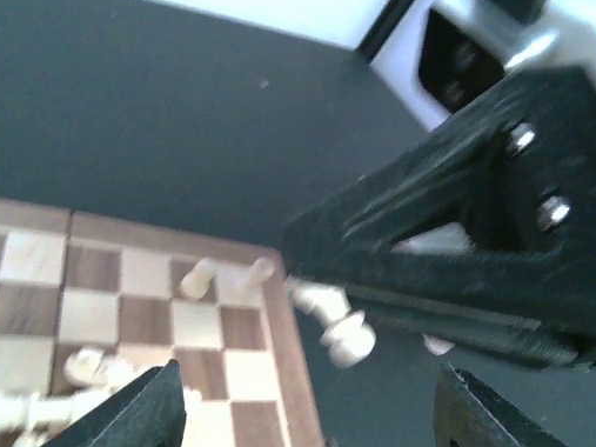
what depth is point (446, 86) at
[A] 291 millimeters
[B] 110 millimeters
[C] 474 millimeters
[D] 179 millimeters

D

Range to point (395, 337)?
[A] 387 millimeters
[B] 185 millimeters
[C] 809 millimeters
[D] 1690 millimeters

A

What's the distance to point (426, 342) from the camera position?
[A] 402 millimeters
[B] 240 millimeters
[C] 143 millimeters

A

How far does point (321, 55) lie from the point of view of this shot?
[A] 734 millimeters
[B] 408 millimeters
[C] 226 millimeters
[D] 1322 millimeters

A

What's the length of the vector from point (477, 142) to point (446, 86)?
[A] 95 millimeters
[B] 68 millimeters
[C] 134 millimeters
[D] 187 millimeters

B

